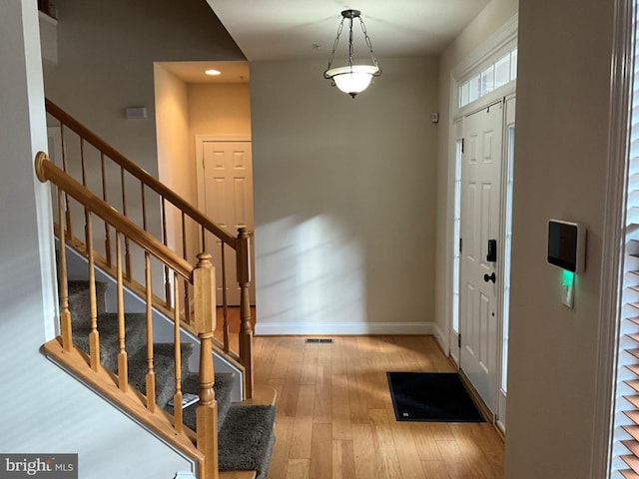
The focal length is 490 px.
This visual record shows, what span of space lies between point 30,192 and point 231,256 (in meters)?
3.95

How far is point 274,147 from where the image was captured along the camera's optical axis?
464 centimetres

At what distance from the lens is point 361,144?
4.64m

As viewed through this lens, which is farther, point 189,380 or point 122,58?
point 122,58

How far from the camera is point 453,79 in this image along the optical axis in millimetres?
4047

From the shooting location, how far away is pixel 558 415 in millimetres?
1572

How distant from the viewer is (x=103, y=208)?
6.81ft

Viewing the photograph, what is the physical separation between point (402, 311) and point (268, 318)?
134cm

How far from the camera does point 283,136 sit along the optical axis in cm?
463

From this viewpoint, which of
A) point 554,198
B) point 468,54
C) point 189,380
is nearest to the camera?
point 554,198

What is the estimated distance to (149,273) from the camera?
211 centimetres

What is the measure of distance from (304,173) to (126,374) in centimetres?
290

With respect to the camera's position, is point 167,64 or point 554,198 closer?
point 554,198

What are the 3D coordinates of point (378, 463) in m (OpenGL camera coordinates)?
(0.33, -1.24, -2.70)

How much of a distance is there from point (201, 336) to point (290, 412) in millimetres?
1434

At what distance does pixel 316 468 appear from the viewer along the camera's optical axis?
266 cm

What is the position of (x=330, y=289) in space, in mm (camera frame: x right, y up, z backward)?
(113, -498, -4840)

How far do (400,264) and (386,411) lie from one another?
5.86ft

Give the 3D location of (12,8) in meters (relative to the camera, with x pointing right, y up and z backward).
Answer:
(-1.23, 0.92, -1.96)

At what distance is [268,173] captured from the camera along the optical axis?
468 cm

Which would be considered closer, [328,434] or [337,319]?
[328,434]

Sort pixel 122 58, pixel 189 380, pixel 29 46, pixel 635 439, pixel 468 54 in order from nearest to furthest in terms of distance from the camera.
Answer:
pixel 635 439 < pixel 29 46 < pixel 189 380 < pixel 468 54 < pixel 122 58

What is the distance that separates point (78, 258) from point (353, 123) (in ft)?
8.76
